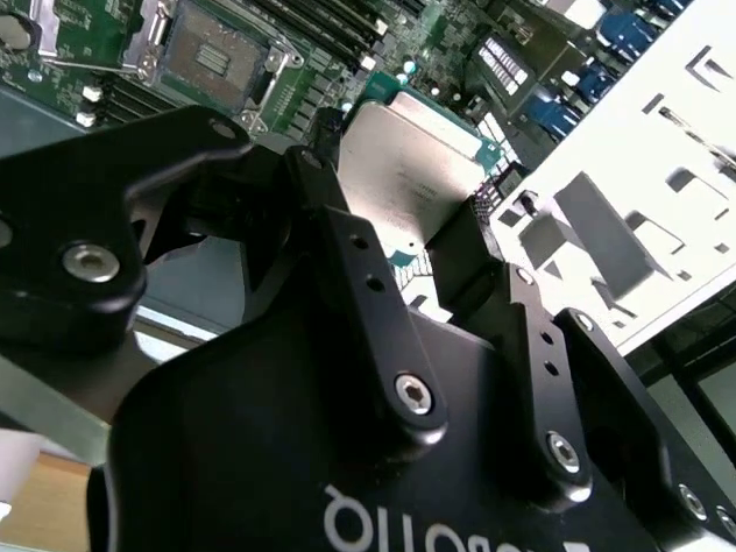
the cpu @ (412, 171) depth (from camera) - 14.3 cm
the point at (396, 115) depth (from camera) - 13.4 cm
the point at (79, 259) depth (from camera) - 6.2 cm
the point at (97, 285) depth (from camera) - 6.1 cm
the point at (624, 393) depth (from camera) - 10.7 cm
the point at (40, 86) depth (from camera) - 31.0 cm
